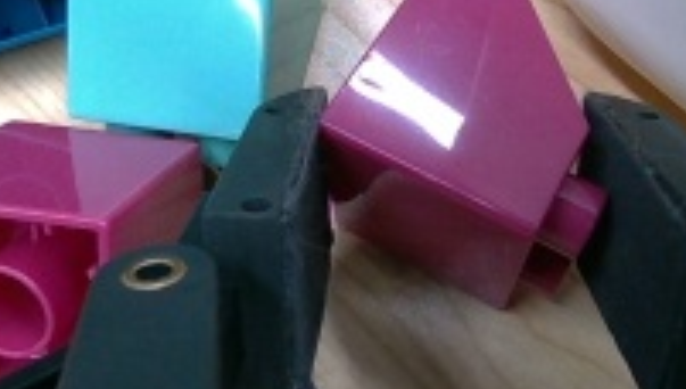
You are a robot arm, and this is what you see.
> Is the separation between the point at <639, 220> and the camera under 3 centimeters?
No
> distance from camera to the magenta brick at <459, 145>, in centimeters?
Approx. 8.2 centimeters
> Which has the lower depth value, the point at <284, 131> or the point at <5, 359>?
The point at <284, 131>
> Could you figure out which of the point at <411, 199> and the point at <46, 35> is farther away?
The point at <46, 35>
